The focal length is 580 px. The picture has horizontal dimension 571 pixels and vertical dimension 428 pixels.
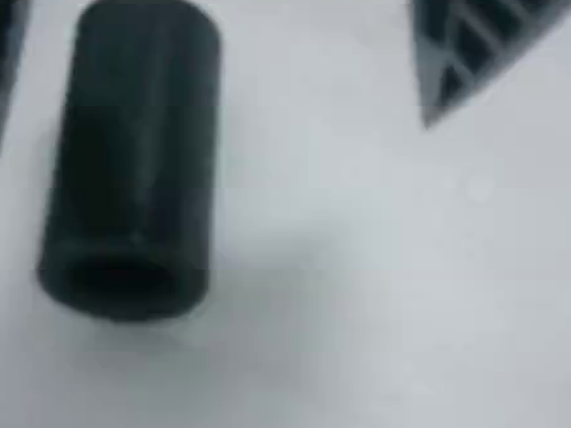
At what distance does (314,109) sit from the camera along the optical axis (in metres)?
0.140

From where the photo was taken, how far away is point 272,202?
150 millimetres

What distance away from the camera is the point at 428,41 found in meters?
0.085

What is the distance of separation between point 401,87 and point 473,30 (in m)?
0.059

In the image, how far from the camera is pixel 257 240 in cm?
15.6

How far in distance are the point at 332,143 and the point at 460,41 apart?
0.213 ft

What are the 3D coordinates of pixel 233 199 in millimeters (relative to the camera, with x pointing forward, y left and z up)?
(151, 14, 4)

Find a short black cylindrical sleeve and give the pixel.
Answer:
(129, 152)

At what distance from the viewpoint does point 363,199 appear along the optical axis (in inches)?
5.86

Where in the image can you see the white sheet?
(482, 355)

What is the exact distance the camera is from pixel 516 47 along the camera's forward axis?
0.246 ft

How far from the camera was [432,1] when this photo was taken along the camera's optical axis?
8.1 cm

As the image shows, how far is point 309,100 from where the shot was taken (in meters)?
0.139

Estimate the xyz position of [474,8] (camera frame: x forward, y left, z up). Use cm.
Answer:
(7.5, -2.4, 2.6)

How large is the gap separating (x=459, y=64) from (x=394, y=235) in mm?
77
